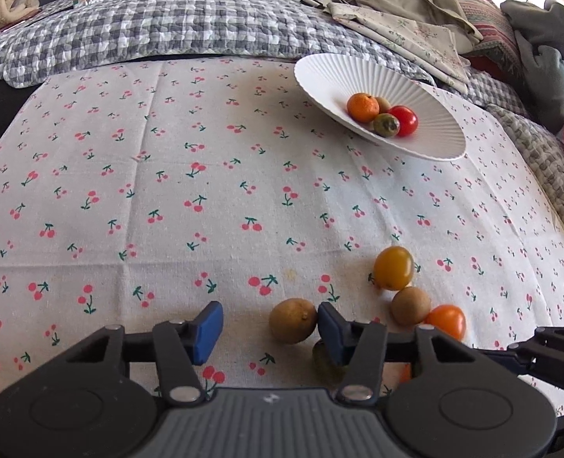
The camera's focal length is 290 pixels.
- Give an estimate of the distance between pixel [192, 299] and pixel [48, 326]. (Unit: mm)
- Straight line: 98 mm.
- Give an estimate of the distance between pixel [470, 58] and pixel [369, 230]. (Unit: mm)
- Straight line: 720 mm.
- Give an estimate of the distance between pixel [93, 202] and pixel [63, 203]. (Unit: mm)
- Straight line: 27 mm.
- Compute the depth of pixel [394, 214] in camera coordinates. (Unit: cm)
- 24.1 cm or so.
